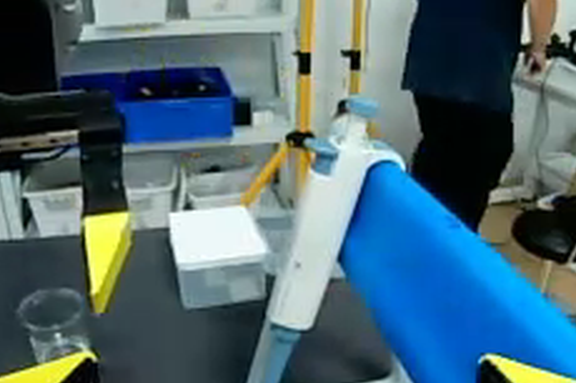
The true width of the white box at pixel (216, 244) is 10.5 cm.
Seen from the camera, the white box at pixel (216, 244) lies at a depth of 60.9 cm.
